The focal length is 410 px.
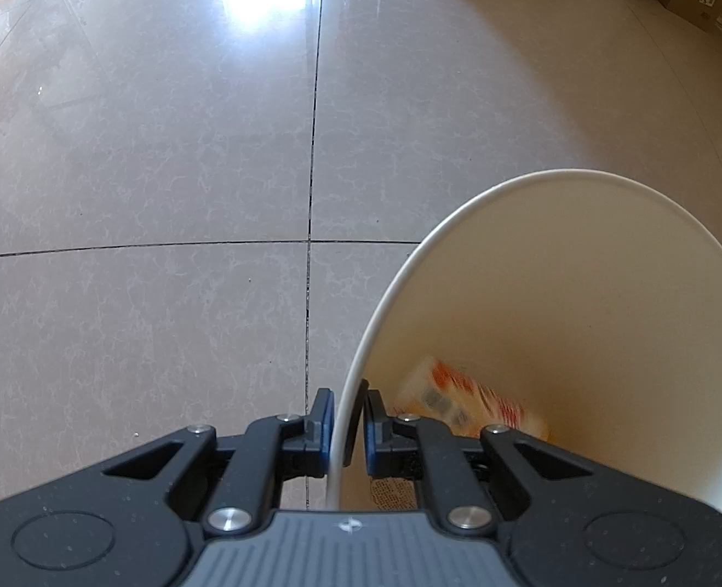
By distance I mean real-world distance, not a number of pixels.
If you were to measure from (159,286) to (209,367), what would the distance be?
0.107m

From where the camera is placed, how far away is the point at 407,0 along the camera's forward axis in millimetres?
591

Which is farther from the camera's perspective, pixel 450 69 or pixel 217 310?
pixel 450 69

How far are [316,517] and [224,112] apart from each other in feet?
1.738

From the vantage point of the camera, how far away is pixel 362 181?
462 millimetres

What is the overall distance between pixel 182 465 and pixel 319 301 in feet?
1.112

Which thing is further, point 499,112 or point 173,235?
point 499,112

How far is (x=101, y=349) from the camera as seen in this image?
369 millimetres

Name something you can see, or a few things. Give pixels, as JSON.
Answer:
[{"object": "white bin", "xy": [628, 284]}, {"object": "wrapper", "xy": [470, 404]}]

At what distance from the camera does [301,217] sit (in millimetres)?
439

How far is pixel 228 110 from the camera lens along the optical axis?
0.480 m

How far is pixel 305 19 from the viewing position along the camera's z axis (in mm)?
553

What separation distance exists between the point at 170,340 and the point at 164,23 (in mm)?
571

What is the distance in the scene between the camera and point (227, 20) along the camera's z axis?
0.545 metres

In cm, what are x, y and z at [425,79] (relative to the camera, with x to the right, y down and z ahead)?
(9.5, -31.1, 52.7)

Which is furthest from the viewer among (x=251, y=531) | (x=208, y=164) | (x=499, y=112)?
(x=499, y=112)

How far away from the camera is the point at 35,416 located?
1.099 feet

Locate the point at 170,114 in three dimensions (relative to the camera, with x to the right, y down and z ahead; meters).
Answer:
(-0.259, -0.246, 0.472)
